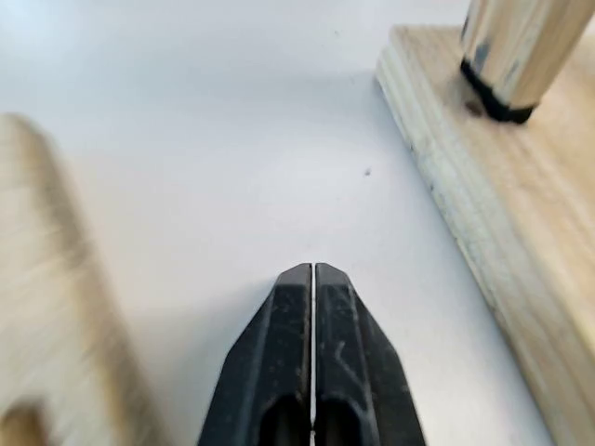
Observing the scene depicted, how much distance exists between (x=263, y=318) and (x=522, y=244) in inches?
3.22

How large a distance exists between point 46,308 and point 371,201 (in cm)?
11.2

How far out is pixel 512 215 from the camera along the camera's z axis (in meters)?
0.09

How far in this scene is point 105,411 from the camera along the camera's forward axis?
6.7cm

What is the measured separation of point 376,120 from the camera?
0.14m

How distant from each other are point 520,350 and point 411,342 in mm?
36

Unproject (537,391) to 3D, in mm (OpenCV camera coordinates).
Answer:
(74, 47, 89)

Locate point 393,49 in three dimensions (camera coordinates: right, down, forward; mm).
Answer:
(42, -94, 136)

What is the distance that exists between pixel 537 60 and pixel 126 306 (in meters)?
0.15

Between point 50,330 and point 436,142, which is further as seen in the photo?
point 436,142

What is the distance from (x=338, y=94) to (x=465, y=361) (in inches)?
5.23

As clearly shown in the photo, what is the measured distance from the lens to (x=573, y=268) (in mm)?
82

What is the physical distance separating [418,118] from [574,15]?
5.6 centimetres

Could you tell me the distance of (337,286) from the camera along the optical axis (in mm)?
75

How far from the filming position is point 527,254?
86mm

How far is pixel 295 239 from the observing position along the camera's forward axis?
0.351 ft

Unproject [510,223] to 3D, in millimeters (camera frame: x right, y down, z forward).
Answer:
(65, -7, 90)

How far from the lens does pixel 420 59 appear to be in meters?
0.12

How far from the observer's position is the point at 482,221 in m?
0.10

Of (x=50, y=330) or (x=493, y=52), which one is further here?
(x=493, y=52)
